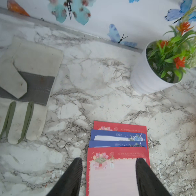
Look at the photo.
**Depth to the spot at pixel (12, 149), please. (Unit: meters)**
0.241 m

**Depth to the spot at pixel (122, 159), please. (Unit: meters)**
0.280 m

**Depth to the potted plant at (170, 56), please. (Unit: meters)**
0.225 m

**Depth to the spot at pixel (20, 111), please. (Unit: meters)**
0.261 m

